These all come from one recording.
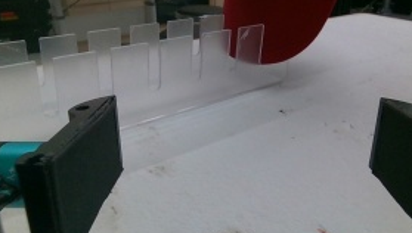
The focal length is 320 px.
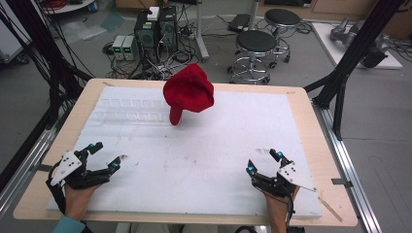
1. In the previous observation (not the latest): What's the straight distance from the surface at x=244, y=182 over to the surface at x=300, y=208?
Somewhere around 0.037 meters.
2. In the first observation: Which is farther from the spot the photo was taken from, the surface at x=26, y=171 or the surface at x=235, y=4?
The surface at x=235, y=4 lies farther out.
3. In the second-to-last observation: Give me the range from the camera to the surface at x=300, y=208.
It's roughly 0.177 meters from the lens.
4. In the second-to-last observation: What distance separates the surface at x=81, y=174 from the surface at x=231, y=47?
Estimated: 0.234 meters.
